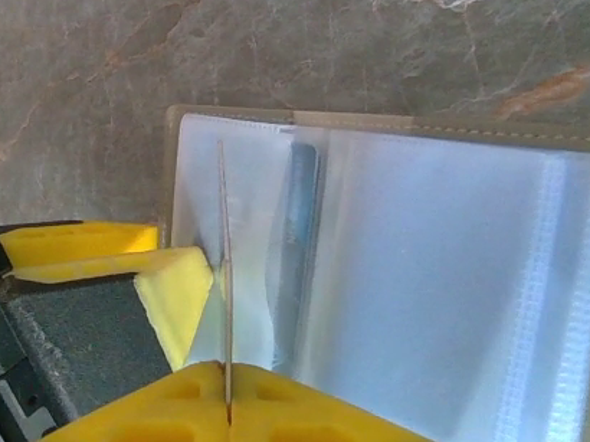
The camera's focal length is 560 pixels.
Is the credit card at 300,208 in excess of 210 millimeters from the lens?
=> no
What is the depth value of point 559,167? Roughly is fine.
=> about 120 millimeters
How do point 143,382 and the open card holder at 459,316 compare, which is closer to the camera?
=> the open card holder at 459,316
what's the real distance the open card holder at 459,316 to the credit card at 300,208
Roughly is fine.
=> about 54 millimeters
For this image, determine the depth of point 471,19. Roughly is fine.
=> about 140 millimeters
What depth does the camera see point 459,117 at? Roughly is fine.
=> about 143 millimeters
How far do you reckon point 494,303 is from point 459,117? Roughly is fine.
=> about 45 millimeters
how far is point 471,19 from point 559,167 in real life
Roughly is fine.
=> about 44 millimeters
